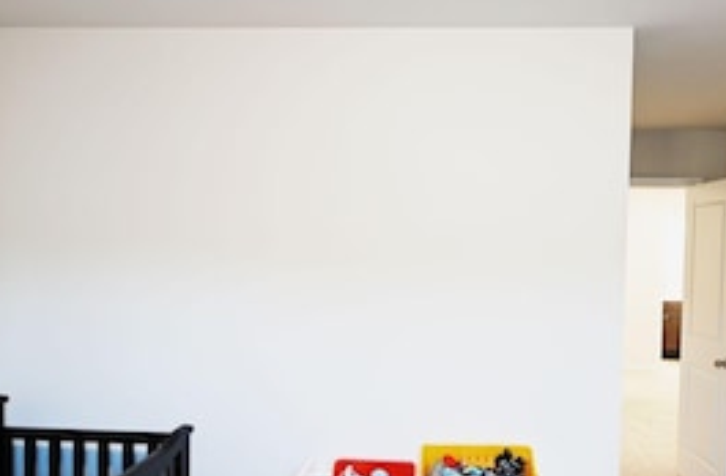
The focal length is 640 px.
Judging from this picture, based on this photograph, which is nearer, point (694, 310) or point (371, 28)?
point (371, 28)

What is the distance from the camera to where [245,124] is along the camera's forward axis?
2.48 metres

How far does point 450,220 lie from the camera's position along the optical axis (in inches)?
93.8

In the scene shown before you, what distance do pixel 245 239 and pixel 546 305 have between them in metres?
1.16

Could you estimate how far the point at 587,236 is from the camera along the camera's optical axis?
2.30 metres

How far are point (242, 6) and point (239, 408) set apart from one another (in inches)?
57.6

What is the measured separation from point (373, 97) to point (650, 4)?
1.00 metres

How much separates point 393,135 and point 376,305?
0.64 meters

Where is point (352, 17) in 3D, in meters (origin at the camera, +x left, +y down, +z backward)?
(0.02, -0.79, -2.32)

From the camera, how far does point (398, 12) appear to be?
224 cm

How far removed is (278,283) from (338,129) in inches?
24.5

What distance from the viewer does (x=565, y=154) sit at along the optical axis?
2.31 metres

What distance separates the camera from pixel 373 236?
7.94 feet

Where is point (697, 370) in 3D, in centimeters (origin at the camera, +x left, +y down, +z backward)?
(-212, 84, -388)

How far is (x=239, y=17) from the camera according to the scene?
2.36 metres

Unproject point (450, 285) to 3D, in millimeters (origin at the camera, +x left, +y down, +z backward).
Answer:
(-341, 182, -2385)

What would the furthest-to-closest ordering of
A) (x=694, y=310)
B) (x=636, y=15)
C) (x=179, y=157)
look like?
1. (x=694, y=310)
2. (x=179, y=157)
3. (x=636, y=15)

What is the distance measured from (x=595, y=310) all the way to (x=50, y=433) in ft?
6.62

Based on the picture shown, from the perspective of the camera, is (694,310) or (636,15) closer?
(636,15)

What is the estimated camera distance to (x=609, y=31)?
2272 millimetres

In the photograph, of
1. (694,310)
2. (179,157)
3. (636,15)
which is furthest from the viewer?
(694,310)

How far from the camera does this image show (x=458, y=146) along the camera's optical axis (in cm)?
237
